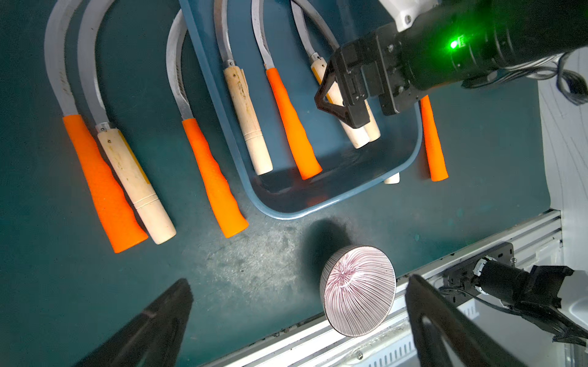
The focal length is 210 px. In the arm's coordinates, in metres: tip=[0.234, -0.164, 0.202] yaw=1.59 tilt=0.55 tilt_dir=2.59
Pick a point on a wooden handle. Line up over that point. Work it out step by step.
Wooden handle: at (139, 190)
Spot straight below the gripper: (247, 219)
Offset right in the picture ≈ -0.115 m
Offset up in the picture ≈ 0.038 m
Picture right, in the arm's axes = (cos(yaw), sin(yaw)) = (cos(1.59), sin(1.59)) = (-0.019, 1.000)
Picture up, in the arm's axes = (-sin(yaw), cos(yaw)) = (-1.000, -0.019)
Move = offset right × picture right + offset up × picture up = -0.115 × (-0.019, 1.000) + 0.038 × (-1.000, -0.019) = (-0.036, -0.116) m
New position = tip + move = (0.234, -0.164) + (-0.036, -0.116) = (0.198, -0.280) m
Length of the move = √((-0.036)² + (-0.116)²) = 0.121 m
Lined up before the move (within 0.02 m)? 0.121 ≥ 0.02, so no
